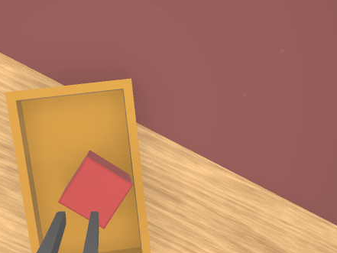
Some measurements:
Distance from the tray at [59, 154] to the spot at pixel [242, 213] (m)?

The distance is about 0.156 m.

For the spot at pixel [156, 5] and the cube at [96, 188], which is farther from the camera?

I think the spot at pixel [156, 5].

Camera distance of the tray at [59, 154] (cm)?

It's about 22.7 cm away.

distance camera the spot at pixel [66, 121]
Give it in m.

Close to 0.227 m.

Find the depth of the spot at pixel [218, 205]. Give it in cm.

The camera is 25.8 cm from the spot at pixel [218, 205].

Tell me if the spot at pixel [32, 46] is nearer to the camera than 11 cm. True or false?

false

